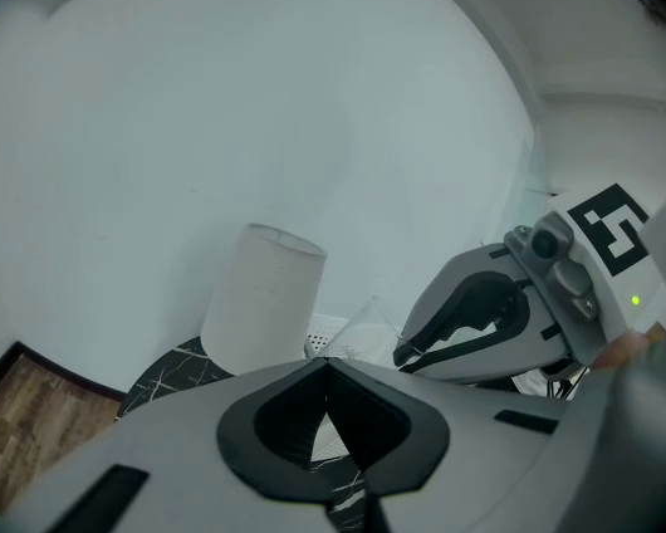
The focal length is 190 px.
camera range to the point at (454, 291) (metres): 0.119
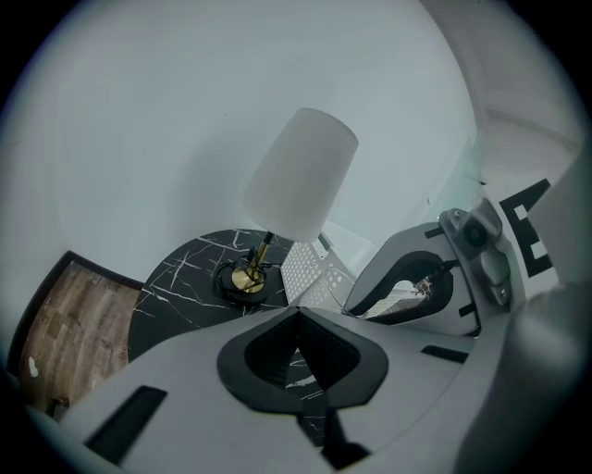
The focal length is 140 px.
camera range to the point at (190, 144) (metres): 0.342
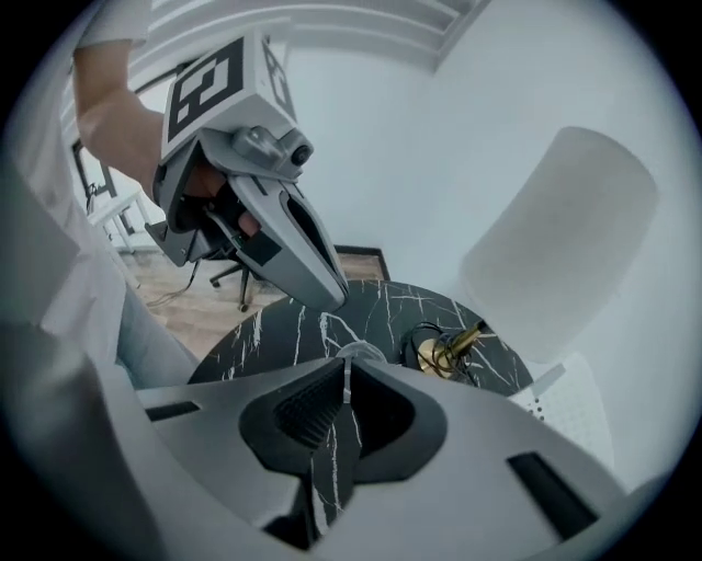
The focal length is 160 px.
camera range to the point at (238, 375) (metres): 0.233
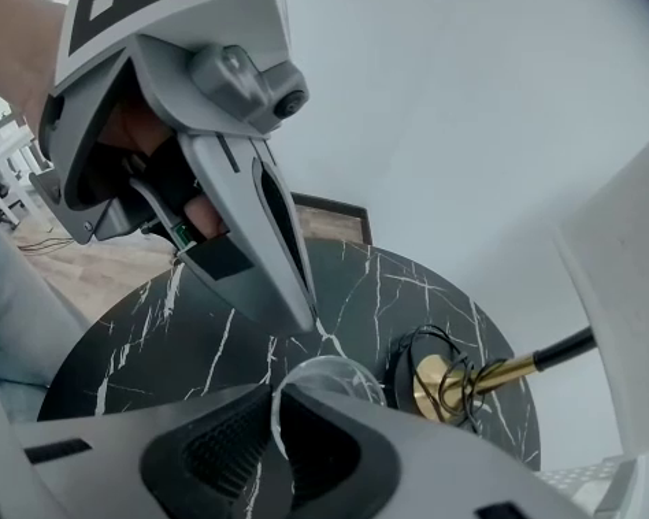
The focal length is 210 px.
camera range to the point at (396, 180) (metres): 1.143
